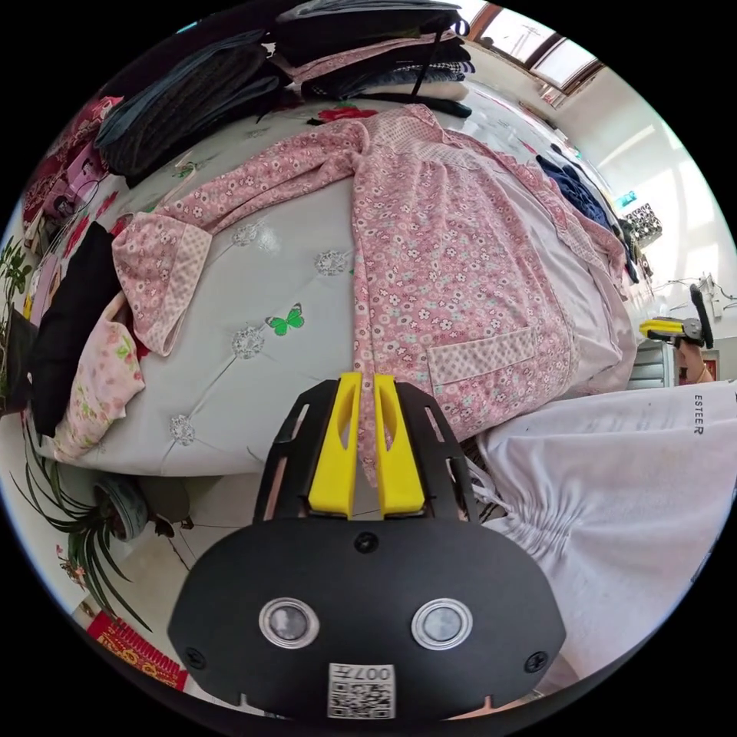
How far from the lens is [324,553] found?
4.3 centimetres

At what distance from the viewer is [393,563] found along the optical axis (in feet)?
0.136

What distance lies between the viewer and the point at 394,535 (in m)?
0.048

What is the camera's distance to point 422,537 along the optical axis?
0.047m

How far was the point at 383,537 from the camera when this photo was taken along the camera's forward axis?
0.047 meters

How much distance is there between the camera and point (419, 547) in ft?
0.146

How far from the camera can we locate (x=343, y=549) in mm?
44
